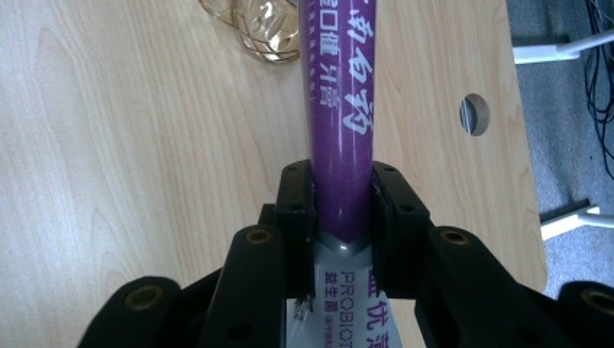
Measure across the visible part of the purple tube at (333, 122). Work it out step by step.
True size ≈ 1.7 cm
Opposite edges: (310, 122), (372, 122)
Size in pixels = 372 − 310 = 62 px
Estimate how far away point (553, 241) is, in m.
1.33
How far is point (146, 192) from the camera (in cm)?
23.7
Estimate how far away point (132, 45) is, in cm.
23.3
